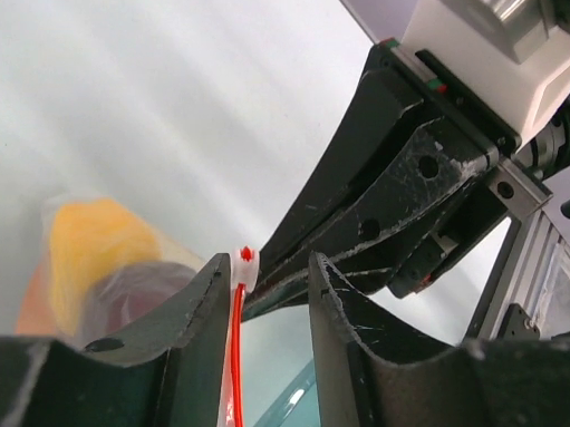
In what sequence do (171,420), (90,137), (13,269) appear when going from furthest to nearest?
(90,137) > (13,269) > (171,420)

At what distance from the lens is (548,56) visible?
133 millimetres

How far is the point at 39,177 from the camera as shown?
1.170ft

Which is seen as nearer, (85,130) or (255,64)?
(85,130)

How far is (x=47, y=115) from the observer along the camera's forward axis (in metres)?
0.372

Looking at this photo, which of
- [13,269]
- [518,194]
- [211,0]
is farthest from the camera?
[211,0]

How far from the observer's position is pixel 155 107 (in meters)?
0.430

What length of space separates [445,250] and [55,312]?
0.941 feet

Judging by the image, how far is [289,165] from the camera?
0.505 meters

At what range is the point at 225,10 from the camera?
510mm

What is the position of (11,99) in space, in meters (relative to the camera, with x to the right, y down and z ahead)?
(-0.231, -0.096, 0.359)

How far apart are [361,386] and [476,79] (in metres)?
0.122

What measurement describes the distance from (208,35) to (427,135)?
15.96 inches

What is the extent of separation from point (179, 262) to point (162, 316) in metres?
0.308

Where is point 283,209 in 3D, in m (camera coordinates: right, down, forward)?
(-0.002, -0.005, 0.485)

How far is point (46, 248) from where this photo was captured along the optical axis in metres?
0.344

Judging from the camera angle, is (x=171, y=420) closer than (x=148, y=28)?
Yes

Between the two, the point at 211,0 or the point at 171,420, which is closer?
the point at 171,420

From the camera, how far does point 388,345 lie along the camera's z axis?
0.076 meters

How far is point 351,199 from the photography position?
17.6cm

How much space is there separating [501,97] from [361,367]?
116 millimetres

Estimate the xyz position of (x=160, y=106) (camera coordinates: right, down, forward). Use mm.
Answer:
(-126, -108, 434)

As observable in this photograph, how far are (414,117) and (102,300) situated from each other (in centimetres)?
26.0
